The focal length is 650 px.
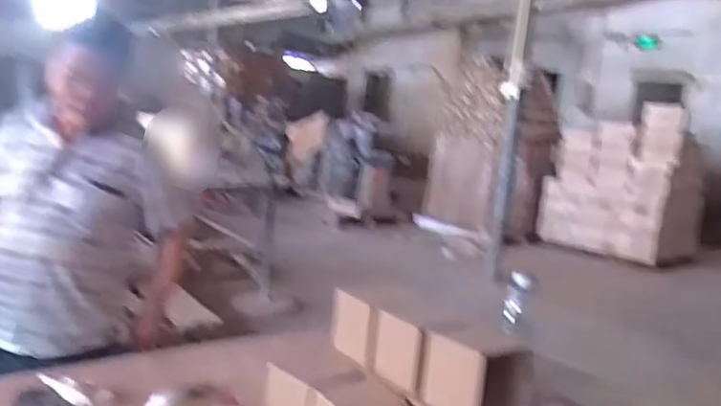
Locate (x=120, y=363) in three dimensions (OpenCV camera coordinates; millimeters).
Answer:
(-586, 392, 1586)

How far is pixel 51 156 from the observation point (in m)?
1.591

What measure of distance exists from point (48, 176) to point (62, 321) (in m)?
0.350

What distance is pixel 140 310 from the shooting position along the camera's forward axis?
1.664 m

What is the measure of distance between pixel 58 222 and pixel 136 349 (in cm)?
39.6

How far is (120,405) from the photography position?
4.400ft

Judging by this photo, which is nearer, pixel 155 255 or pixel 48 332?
pixel 48 332

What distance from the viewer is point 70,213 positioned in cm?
154.3

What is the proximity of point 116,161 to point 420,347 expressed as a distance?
3.068 feet

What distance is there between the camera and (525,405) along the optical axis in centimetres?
142.5

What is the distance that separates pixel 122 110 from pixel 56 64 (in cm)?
18.7

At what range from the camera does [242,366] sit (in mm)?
1734

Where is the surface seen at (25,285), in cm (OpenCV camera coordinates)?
(-79.2, 19.6, 153.1)

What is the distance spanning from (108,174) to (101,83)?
240 millimetres

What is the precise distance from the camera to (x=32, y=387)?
1.304 m

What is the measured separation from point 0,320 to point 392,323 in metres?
1.055

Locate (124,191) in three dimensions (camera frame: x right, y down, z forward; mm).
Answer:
(-582, -27, 1600)

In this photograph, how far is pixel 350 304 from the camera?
45.08 inches

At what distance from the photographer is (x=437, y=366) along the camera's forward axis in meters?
0.983
